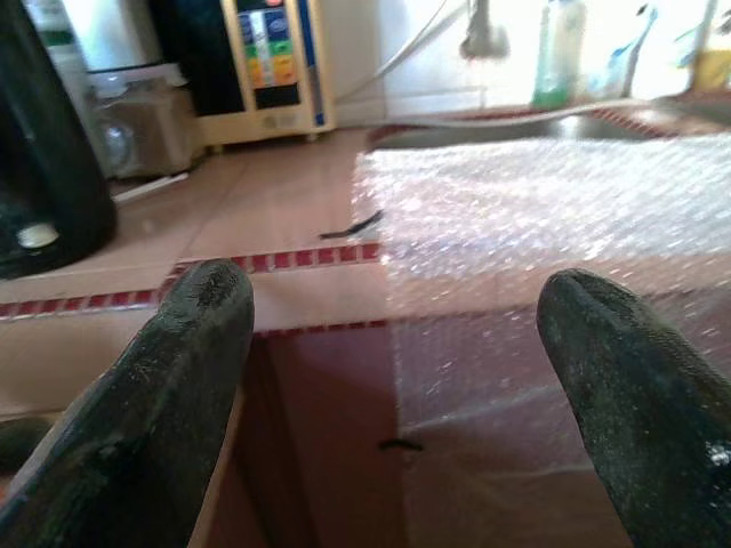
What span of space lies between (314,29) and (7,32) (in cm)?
40.0

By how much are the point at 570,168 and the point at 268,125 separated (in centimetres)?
47.1

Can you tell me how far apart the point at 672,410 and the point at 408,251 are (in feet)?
1.07

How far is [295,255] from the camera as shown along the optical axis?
417 millimetres

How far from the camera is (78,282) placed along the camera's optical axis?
41.9 cm

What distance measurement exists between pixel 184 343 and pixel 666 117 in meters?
0.87

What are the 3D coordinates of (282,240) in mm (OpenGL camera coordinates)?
(-82, 30, -442)

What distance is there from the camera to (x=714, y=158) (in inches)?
16.82

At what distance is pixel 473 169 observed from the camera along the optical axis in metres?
0.46

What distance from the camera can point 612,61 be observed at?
0.80m

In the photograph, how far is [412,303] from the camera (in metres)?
0.40

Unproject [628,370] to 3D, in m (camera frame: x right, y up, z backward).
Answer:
(0.040, -0.015, -0.069)

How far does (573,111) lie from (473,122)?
17.7cm

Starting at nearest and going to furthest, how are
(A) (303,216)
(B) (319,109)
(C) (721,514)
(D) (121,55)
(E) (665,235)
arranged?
1. (C) (721,514)
2. (E) (665,235)
3. (A) (303,216)
4. (D) (121,55)
5. (B) (319,109)

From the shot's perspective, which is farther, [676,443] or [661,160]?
[661,160]

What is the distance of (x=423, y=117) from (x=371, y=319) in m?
0.56

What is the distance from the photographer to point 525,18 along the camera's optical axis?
2.714 ft

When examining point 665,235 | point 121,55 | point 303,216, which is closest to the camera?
point 665,235

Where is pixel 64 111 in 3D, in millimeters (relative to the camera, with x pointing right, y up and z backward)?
(-282, 149, -424)

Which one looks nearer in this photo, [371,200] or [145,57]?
[371,200]

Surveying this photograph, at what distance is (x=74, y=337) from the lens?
39.1 cm

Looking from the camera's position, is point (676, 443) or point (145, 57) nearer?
point (676, 443)

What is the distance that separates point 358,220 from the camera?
432mm
